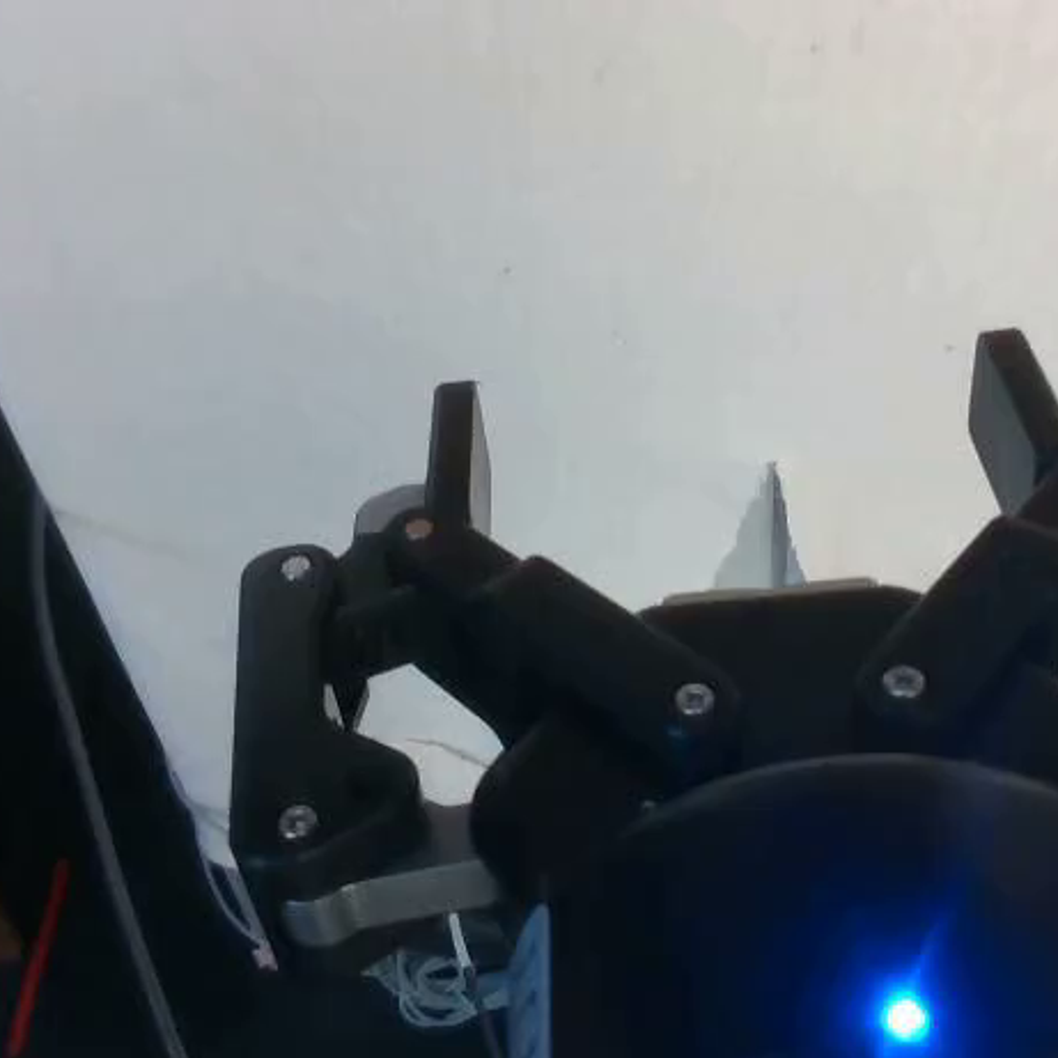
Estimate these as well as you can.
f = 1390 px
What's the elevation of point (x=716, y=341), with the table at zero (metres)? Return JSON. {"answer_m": 0.000}
